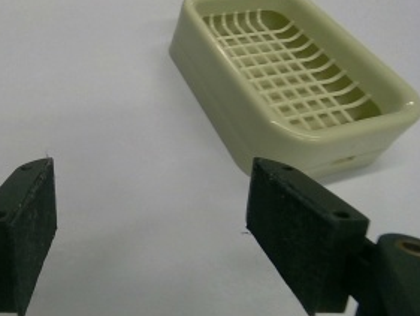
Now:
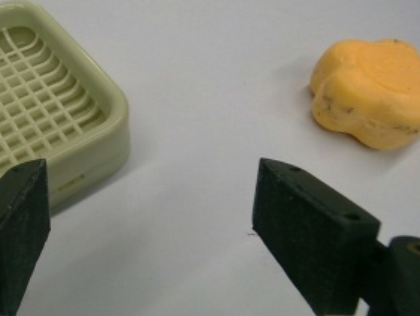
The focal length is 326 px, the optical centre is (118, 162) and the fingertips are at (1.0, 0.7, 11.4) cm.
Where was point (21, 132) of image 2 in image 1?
[291, 103]
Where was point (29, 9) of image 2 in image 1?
out of view
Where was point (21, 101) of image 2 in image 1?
[284, 76]
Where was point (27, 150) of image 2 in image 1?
[300, 119]
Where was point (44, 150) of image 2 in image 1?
[315, 123]
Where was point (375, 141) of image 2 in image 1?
out of view
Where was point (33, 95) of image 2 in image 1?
[294, 73]
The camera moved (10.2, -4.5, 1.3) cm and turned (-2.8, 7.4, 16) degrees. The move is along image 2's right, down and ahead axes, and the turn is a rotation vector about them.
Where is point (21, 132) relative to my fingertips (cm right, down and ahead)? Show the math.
In image 1: (291, 103)
Lens distortion: small
Corrected for the turn = (291, 103) rotated by (2.8, -7.4, -16) degrees = (219, 52)
Disparity in x = 219 - 21 = 198 px
Pixels from centre = 219 - 118 = 101 px
Depth = (focal length · move right - pixels from centre · move ahead) / disparity = (326 · 10.2 - 101 · 1.3) / 198 = (3325.2 - 131.3) / 198 = 3193.9 / 198 = 16.1 cm
Right of the camera = (x - centre x) · depth / focal length = (21 - 118) · 16.1 / 326 = -4.8 cm
Down from the camera = (y - centre y) · depth / focal length = (132 - 162) · 16.1 / 326 = -1.5 cm
From the fingertips = (right, down, depth) - fingertips = (-4.8, -1.5, 16.1) - (1.0, 0.7, 11.4) = (-5.8, -2.2, 4.7) cm
Would closing now pinch that exact spot? no
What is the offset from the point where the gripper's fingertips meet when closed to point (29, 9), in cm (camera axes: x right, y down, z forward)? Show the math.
In image 1: out of view, so can't triangulate
Estimated depth ≈ 19.4 cm
Right of the camera = (x - centre x) · depth / focal length = (29 - 118) · 19.4 / 326 = -5.3 cm
Down from the camera = (y - centre y) · depth / focal length = (9 - 162) · 19.4 / 326 = -9.1 cm
From the fingertips = (right, down, depth) - fingertips = (-5.3, -9.1, 19.4) - (1.0, 0.7, 11.4) = (-6.3, -9.8, 8.0) cm
Would closing now pinch that exact spot? no
